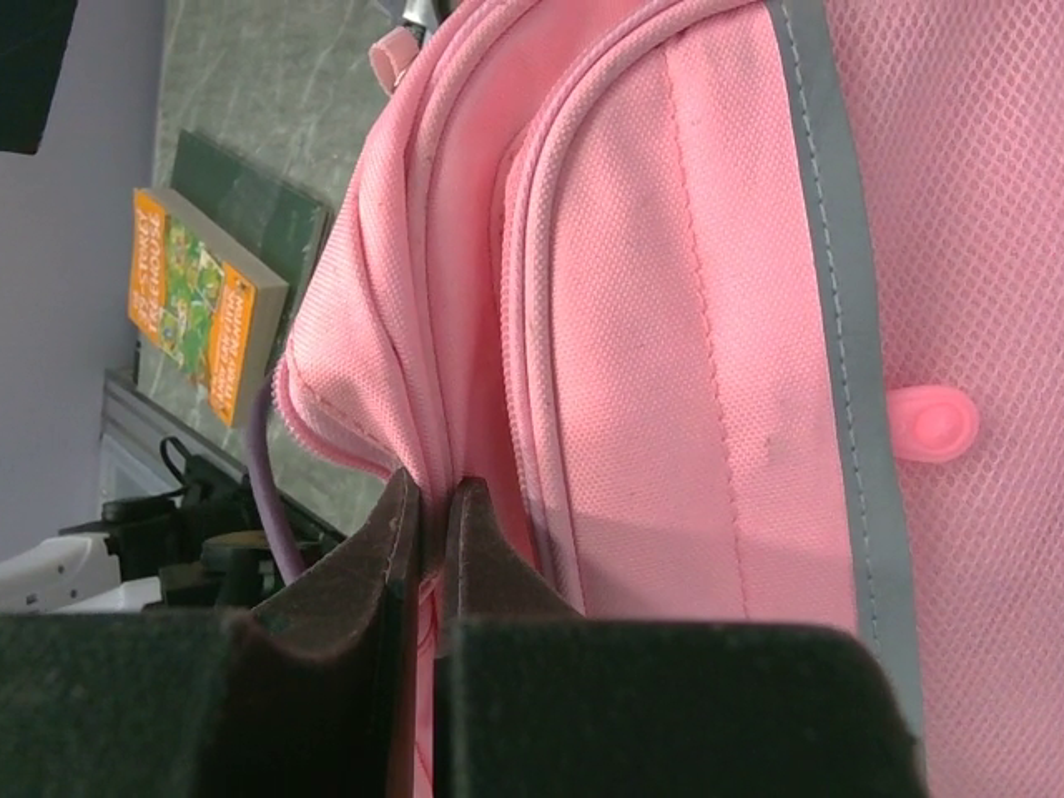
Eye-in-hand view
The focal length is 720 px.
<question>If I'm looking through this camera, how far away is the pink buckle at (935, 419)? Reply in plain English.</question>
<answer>I'd say 134 millimeters.</answer>
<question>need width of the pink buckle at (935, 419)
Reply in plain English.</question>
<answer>That'd be about 16 millimeters.</answer>
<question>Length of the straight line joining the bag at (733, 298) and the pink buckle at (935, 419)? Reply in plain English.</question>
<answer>About 44 millimeters.</answer>
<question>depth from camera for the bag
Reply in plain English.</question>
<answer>About 135 millimeters from the camera.</answer>
